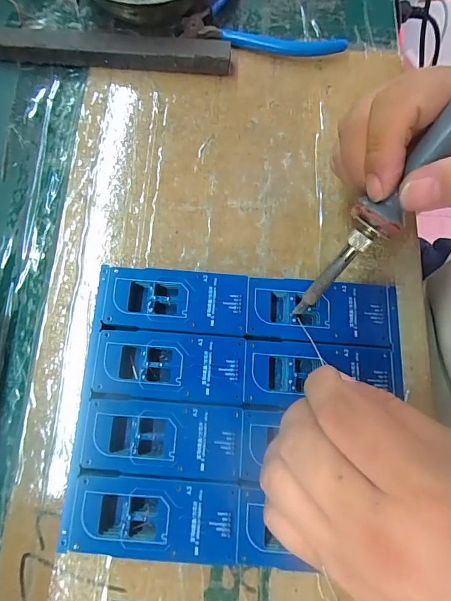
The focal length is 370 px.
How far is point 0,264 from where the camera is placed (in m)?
0.254

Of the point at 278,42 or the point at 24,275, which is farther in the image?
the point at 278,42

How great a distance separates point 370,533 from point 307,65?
327 millimetres

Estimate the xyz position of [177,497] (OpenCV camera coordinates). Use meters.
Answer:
(-0.027, 0.110, 0.210)

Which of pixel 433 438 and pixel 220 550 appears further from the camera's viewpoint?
pixel 220 550

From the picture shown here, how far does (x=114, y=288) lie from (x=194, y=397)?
0.084 metres

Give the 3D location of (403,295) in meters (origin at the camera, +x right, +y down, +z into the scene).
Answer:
(0.124, -0.004, 0.266)

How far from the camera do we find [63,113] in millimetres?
284

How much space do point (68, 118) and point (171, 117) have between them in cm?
8.2

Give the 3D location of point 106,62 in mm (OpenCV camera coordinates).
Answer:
(-97, -193, 287)

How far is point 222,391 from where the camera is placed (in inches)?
8.84

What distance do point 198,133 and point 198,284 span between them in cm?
12.9

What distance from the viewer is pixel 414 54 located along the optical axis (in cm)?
66.4

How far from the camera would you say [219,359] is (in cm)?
22.8

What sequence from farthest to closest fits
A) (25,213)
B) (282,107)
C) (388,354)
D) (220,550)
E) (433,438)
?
1. (282,107)
2. (25,213)
3. (388,354)
4. (220,550)
5. (433,438)

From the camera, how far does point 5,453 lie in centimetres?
22.7

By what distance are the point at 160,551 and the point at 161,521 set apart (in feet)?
0.046

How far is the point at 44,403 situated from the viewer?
23.3 centimetres

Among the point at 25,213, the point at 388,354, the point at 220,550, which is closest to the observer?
the point at 220,550

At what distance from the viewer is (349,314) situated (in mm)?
243

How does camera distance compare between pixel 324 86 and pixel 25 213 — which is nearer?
pixel 25 213

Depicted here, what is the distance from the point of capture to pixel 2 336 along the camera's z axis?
0.806ft

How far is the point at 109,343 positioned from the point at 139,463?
71 millimetres
